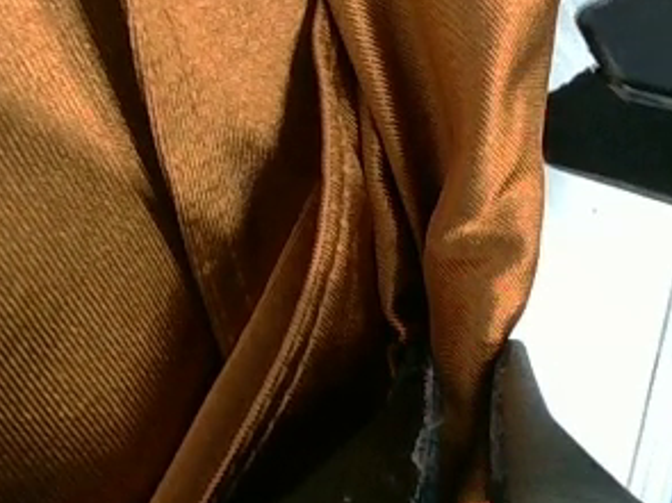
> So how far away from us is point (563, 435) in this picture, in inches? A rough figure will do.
That's 4 in.
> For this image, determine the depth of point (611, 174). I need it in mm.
Looks like 163 mm.
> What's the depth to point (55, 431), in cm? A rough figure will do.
It's roughly 10 cm from the lens.
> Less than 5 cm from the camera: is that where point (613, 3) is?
No
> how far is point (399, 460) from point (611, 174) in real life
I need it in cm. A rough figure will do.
They're about 9 cm apart.
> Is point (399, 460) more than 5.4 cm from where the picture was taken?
Yes
